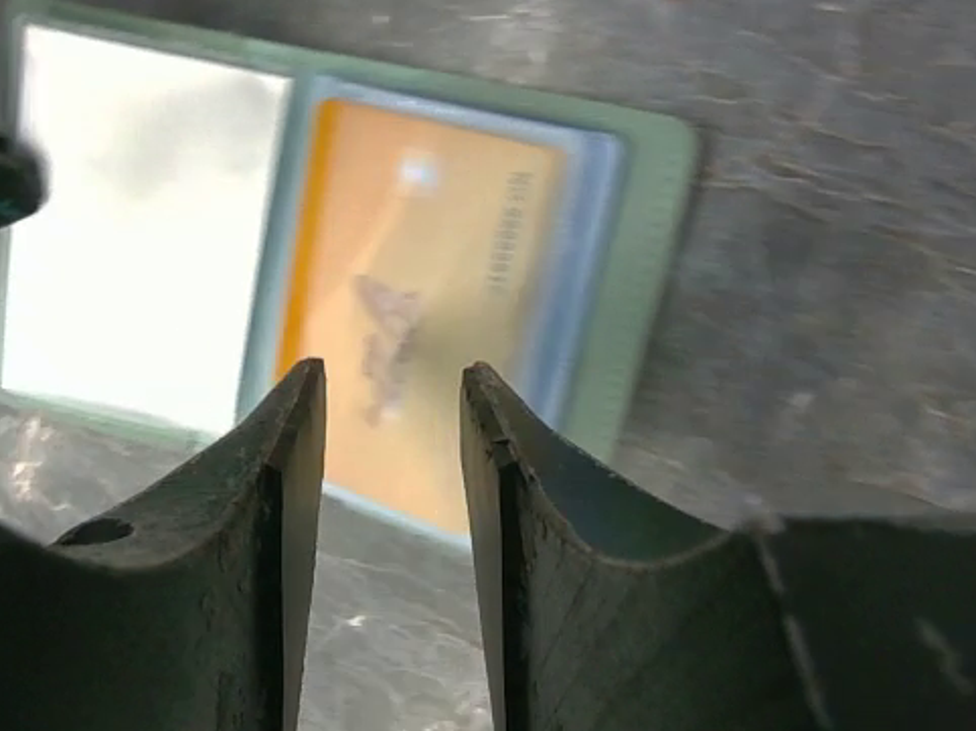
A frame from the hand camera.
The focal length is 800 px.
if the hand moves 20mm straight ahead, does it still fall short of the orange card at (436,231)
Return a boolean.
true

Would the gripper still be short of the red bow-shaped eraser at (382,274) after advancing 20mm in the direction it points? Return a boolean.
I don't see any red bow-shaped eraser in this image.

